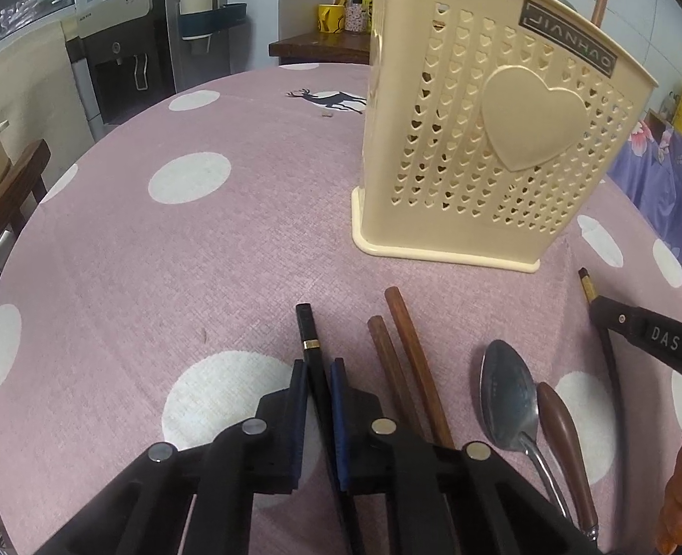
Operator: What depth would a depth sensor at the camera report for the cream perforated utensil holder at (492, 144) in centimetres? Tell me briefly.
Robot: The z-distance from the camera to the cream perforated utensil holder at (492, 144) is 11.1 centimetres.
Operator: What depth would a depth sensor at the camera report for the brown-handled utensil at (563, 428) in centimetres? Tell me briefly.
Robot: The z-distance from the camera to the brown-handled utensil at (563, 428) is 10.7 centimetres.
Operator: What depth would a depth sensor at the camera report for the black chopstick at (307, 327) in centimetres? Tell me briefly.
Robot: The z-distance from the camera to the black chopstick at (307, 327) is 13.6 centimetres.
